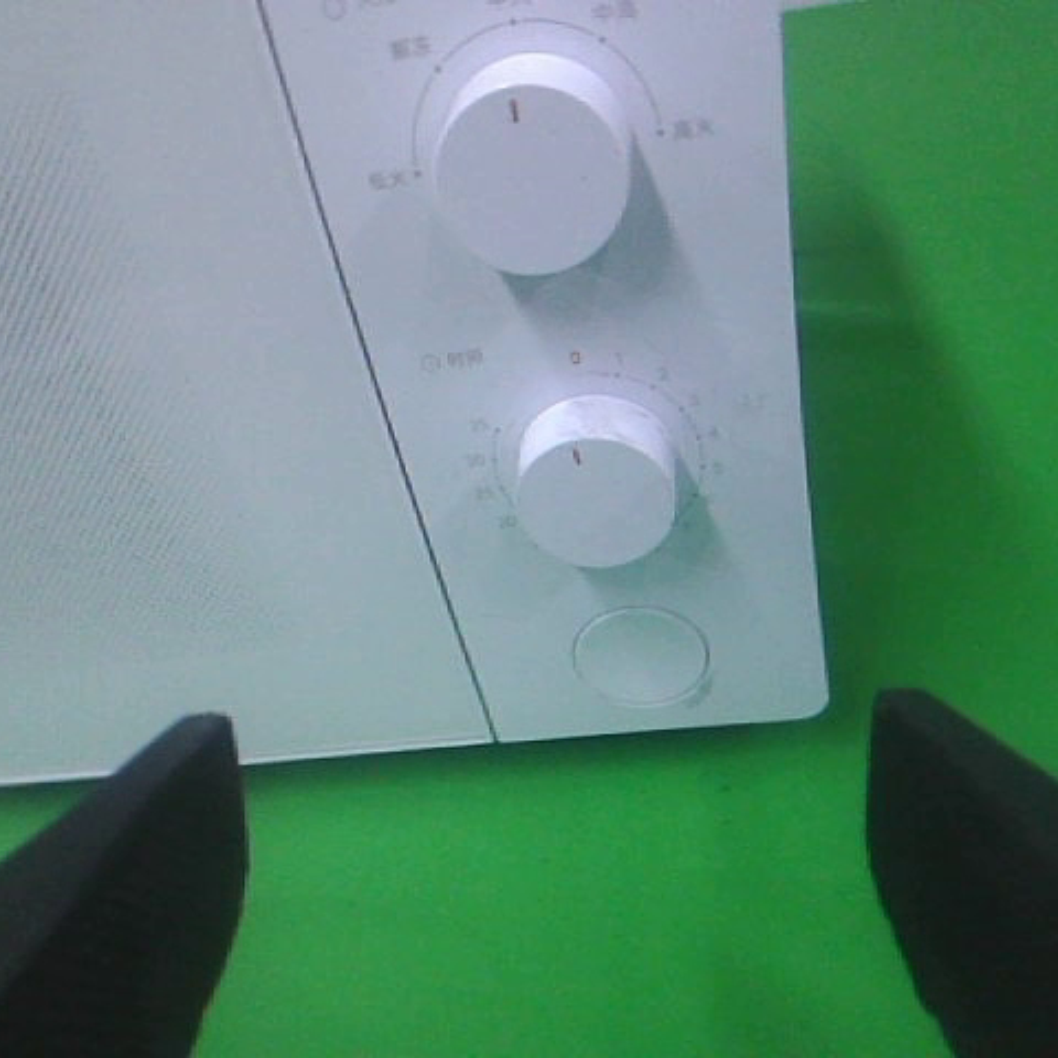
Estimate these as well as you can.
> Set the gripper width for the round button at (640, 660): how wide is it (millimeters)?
About 35 millimeters
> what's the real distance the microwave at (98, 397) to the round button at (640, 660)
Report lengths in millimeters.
About 147 millimeters
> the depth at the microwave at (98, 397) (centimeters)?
About 24.9 centimeters
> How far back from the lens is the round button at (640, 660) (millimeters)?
About 289 millimeters
